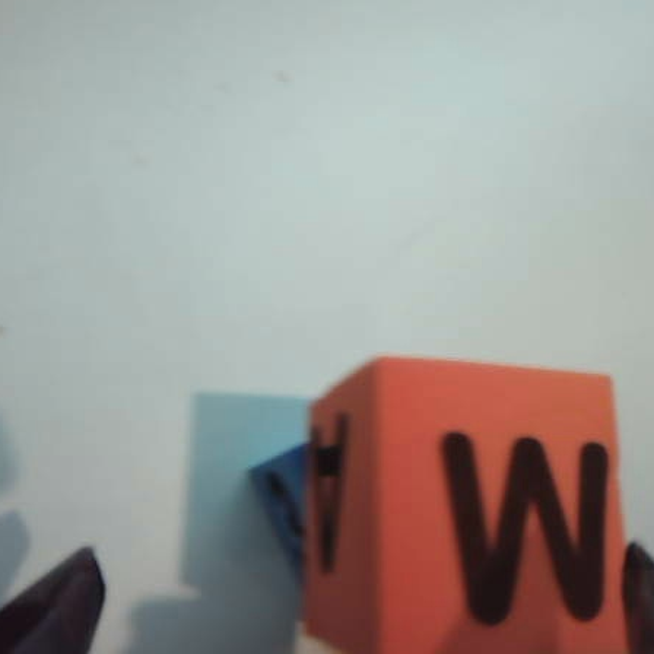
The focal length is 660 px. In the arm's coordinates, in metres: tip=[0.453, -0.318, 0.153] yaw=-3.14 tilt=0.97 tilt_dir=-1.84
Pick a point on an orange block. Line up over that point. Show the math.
Orange block: pixel (469, 524)
Going straight down, the gripper lands at: (243, 579)
Gap right in the picture ≈ 0.021 m
Gap up in the picture ≈ 0.008 m
Picture right, in the arm's axes = (cos(yaw), sin(yaw)) = (cos(-3.14), sin(-3.14)) = (-1.000, -0.002)
Picture up, in the arm's axes = (-sin(yaw), cos(yaw)) = (0.002, -1.000)
Move = gap right * picture right + gap up * picture up = 0.021 * (-1.000, -0.002) + 0.008 * (0.002, -1.000) = (-0.021, -0.008) m
Goal = tip + move = (0.453, -0.318) + (-0.021, -0.008) = (0.432, -0.326) m
Length of the move = sqrt((-0.021)^2 + (-0.008)^2) = 0.022 m
Lined up before moving (within 0.02 m)? 0.022 >= 0.02, so no
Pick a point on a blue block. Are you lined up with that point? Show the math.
Blue block: pixel (283, 499)
Going straight down, the gripper lands at: (243, 579)
Gap right in the picture ≈ 0.004 m
Gap up in the picture ≈ 0.019 m
Picture right, in the arm's axes = (cos(yaw), sin(yaw)) = (cos(-3.14), sin(-3.14)) = (-1.000, -0.002)
Picture up, in the arm's axes = (-sin(yaw), cos(yaw)) = (0.002, -1.000)
Move = gap right * picture right + gap up * picture up = 0.004 * (-1.000, -0.002) + 0.019 * (0.002, -1.000) = (-0.004, -0.019) m
Goal = tip + move = (0.453, -0.318) + (-0.004, -0.019) = (0.449, -0.337) m
Length of the move = sqrt((-0.004)^2 + (-0.019)^2) = 0.019 m
Lined up (within 0.02 m)? 0.019 < 0.02, so yes
